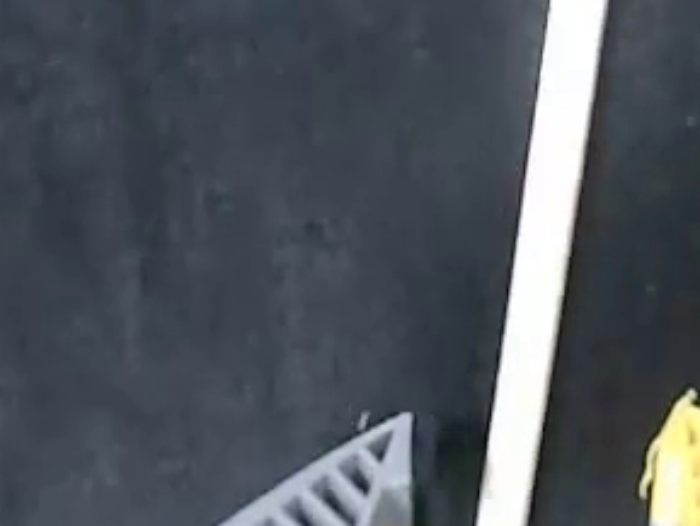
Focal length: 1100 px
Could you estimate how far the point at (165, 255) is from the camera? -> About 13.1 cm from the camera.
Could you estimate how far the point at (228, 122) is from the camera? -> About 12.7 cm from the camera.
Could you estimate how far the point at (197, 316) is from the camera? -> About 13.1 cm from the camera.
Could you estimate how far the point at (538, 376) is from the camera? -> About 12.4 cm from the camera.
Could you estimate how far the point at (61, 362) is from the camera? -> About 13.5 cm from the camera.
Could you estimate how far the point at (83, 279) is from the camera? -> About 13.3 cm from the camera.
